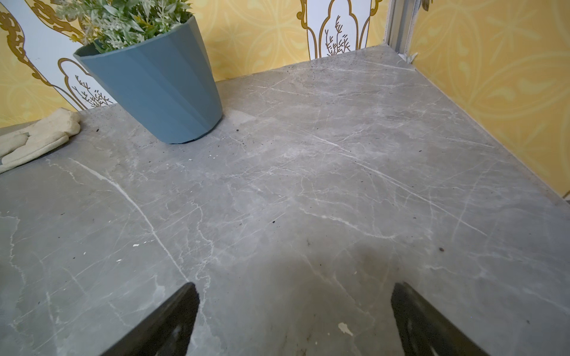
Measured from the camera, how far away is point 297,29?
396 mm

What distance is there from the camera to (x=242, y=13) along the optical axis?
0.376 meters

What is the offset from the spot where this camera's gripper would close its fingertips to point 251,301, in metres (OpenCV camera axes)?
(-0.032, 0.042, 0.067)

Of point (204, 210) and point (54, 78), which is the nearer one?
point (204, 210)

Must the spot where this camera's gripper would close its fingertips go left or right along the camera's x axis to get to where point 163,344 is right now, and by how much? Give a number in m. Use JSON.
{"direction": "left", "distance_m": 0.050}

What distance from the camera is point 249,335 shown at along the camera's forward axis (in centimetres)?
14.8

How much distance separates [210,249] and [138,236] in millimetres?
91

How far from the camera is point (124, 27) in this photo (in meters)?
0.211

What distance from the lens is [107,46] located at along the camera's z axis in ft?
0.749

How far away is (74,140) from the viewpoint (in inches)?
14.94

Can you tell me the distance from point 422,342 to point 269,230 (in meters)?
0.143

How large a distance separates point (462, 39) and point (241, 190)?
393 millimetres

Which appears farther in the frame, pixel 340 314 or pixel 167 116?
pixel 167 116

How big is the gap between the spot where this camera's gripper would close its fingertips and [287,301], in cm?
7.4

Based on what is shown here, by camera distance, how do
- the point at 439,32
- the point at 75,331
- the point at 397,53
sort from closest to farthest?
the point at 75,331 < the point at 439,32 < the point at 397,53

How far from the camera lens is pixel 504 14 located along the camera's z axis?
253mm

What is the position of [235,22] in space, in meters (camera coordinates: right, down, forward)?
(-0.106, -0.280, 0.384)

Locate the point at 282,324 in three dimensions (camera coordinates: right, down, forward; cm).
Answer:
(-0.6, 10.1, 14.9)

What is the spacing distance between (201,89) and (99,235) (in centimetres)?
20.4

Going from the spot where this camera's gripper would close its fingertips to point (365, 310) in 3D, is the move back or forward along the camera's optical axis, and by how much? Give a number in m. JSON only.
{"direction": "forward", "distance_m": 0.052}

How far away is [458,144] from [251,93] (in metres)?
0.328

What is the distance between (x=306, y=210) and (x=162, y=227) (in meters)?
0.162

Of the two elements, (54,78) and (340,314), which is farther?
(54,78)

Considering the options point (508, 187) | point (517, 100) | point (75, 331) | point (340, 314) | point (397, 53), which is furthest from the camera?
point (397, 53)

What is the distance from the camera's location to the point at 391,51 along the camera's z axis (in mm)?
402

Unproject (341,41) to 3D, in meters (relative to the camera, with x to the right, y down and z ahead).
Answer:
(0.106, -0.268, 0.420)

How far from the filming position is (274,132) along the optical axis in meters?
0.297
